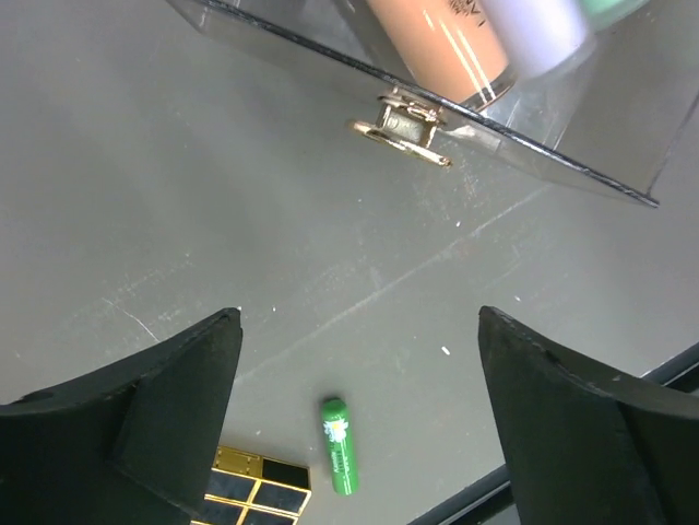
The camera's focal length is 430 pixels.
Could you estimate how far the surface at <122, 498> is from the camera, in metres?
0.078 metres
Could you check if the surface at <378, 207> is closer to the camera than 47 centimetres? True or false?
true
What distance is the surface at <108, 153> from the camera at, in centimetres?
23.3 centimetres
